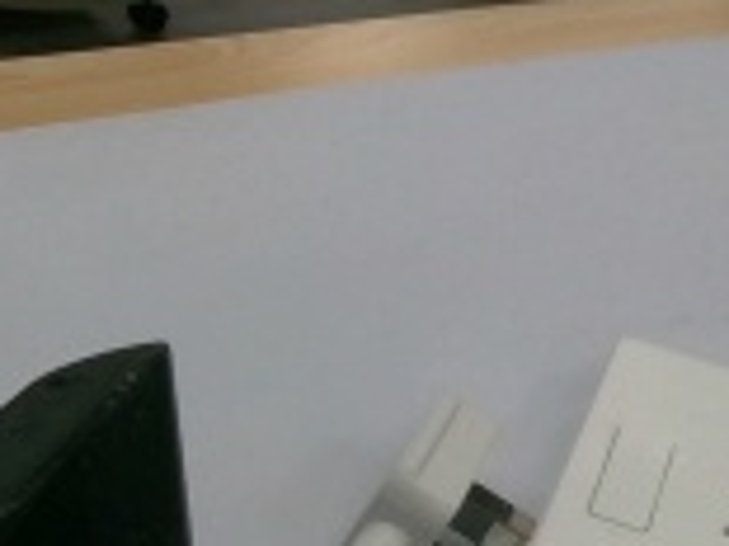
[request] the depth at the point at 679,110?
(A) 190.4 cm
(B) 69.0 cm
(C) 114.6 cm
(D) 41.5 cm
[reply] D
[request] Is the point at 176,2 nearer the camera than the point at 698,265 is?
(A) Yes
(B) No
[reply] B
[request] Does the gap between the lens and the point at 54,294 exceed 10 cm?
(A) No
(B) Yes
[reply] B
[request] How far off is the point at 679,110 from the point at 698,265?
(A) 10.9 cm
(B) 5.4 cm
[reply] A
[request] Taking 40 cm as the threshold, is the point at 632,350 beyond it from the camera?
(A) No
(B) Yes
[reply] A
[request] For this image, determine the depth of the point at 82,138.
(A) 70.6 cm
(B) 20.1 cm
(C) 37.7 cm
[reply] C
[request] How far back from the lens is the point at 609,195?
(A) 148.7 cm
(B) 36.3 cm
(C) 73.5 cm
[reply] B
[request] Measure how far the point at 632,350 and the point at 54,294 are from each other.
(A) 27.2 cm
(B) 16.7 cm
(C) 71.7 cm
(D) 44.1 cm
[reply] B
